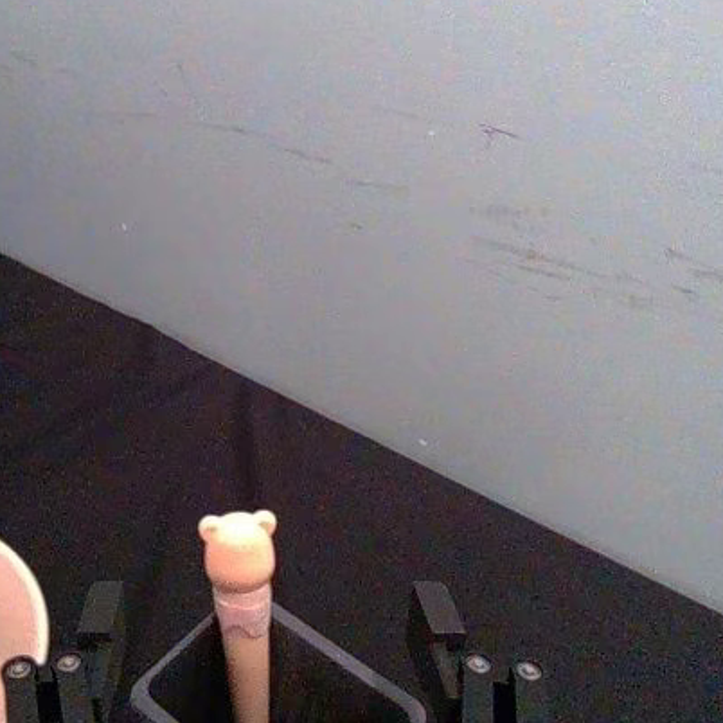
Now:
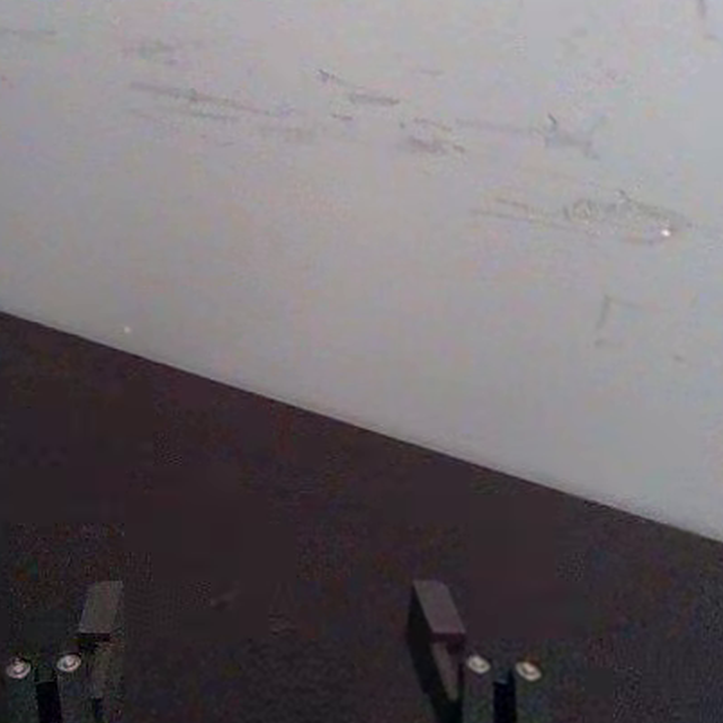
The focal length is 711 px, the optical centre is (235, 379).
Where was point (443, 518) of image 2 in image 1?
out of view
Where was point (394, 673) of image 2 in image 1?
out of view
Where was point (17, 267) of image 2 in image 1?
[332, 373]
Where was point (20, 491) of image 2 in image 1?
[334, 584]
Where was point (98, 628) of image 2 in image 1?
on the gripper
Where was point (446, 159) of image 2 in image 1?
out of view
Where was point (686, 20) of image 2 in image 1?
out of view
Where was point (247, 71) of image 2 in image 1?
[589, 238]
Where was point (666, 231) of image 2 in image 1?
out of view
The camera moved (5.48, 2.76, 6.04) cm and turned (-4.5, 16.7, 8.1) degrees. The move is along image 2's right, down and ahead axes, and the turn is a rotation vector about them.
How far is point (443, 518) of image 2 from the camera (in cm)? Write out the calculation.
Match in image 1: out of view, so can't triangulate
Depth ≈ 37.1 cm
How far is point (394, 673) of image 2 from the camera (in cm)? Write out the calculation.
Match in image 1: out of view, so can't triangulate
Depth ≈ 29.2 cm
